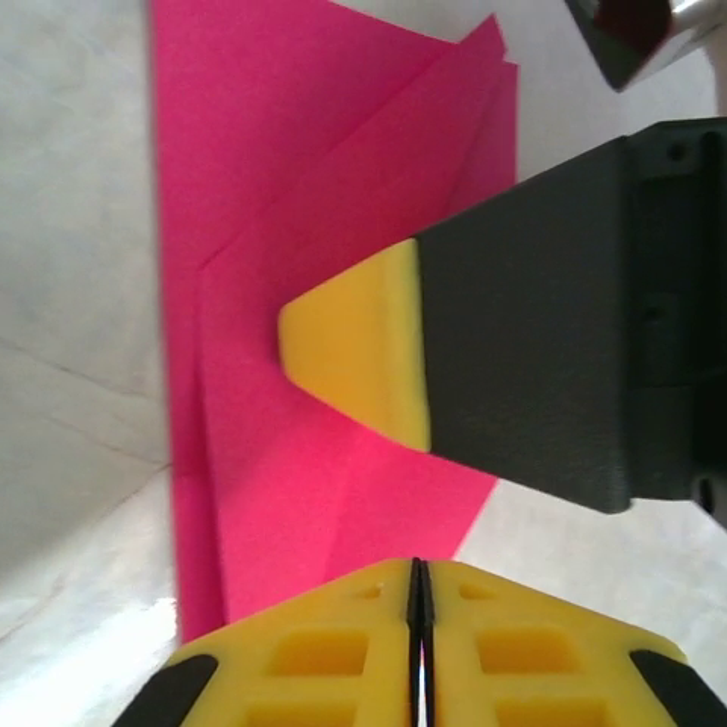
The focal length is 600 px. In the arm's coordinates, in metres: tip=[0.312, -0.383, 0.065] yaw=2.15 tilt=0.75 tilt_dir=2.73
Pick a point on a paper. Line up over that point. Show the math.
Paper: at (244, 68)
Where the gripper would land: (287, 515)
Gap right in the image ~ -0.009 m
Gap up in the image ~ 0.092 m
Image right, in the arm's axes = (cos(yaw), sin(yaw)) = (cos(2.15), sin(2.15)) = (-0.547, 0.837)
Image up, in the arm's axes = (-sin(yaw), cos(yaw)) = (-0.837, -0.547)
Move = gap right * image right + gap up * image up = -0.009 * (-0.547, 0.837) + 0.092 * (-0.837, -0.547) = (-0.072, -0.058) m
New position = tip + move = (0.312, -0.383) + (-0.072, -0.058) = (0.240, -0.441) m
Distance to move = sqrt((-0.072)**2 + (-0.058)**2) = 0.092 m
Lined up already (within 0.02 m)? 0.092 >= 0.02, so no
